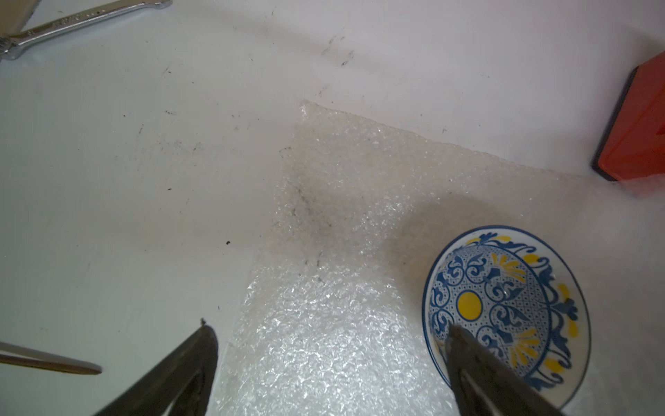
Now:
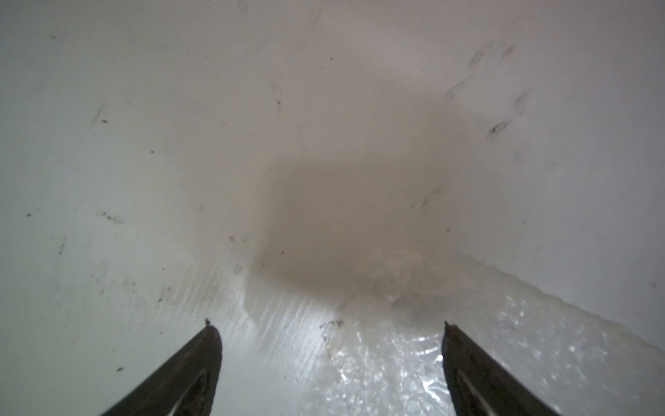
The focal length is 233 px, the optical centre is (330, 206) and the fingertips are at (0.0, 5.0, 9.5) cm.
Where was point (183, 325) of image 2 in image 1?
[208, 160]
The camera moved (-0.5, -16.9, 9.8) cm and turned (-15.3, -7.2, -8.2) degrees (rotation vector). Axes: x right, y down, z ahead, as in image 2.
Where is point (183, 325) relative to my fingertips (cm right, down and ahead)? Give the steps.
In image 1: (208, 160)
Lens distortion: small
Without the rotation = (208, 160) rotated by (15.3, 7.2, 8.2) degrees = (246, 79)
Parallax in y = 79 - 325 = -246 px
Pixels from centre = 79 - 206 = -127 px
Depth = (focal length * move down - pixels from centre * move ahead) / parallax = (233 * (-16.9) - (-127) * 9.8) / (-246) = (-3937.7 - (-1244.6)) / (-246) = -2693.1 / (-246) = 10.9 cm
Right of the camera ≈ -6.9 cm
Down from the camera ≈ 5.2 cm
Offset = (right, down, depth) - fingertips = (-6.9, 5.2, 10.9) - (0.0, 5.0, 9.5) = (-6.9, 0.2, 1.4) cm
Between the fingers? no
